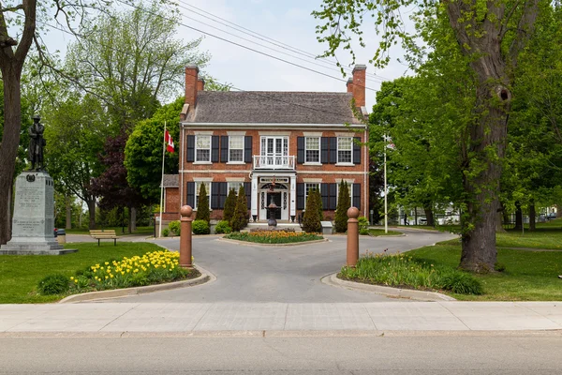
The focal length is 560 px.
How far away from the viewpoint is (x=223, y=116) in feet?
129

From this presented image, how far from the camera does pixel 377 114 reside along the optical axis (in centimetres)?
5106

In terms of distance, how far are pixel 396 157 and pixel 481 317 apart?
6.82 m

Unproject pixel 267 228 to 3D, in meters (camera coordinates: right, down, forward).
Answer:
(-0.85, 2.55, 35.31)

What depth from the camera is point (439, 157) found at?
1449 centimetres

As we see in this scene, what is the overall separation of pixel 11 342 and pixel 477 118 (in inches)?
468

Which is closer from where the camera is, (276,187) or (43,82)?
(43,82)

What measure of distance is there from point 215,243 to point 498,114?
1445cm

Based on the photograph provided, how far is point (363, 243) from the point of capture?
26.5 meters

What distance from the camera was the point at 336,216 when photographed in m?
36.3

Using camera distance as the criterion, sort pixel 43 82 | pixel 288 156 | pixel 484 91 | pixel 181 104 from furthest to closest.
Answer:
pixel 181 104
pixel 288 156
pixel 43 82
pixel 484 91

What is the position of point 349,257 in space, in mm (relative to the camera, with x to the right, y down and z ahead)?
(1871, 1897, 15328)

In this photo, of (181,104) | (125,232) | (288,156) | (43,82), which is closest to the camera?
(43,82)

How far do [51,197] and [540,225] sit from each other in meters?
48.9

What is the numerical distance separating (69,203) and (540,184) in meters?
50.5

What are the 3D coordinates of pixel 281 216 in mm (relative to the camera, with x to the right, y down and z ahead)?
(32, 1963, 38750)

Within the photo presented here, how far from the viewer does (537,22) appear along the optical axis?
16234 millimetres

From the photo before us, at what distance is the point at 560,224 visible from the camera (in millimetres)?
54844

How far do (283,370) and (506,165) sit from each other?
9.88 m

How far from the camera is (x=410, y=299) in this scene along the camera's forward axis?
1182cm

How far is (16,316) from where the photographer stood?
32.0 feet

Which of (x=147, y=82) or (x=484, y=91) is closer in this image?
(x=484, y=91)

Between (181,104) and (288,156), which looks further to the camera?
(181,104)
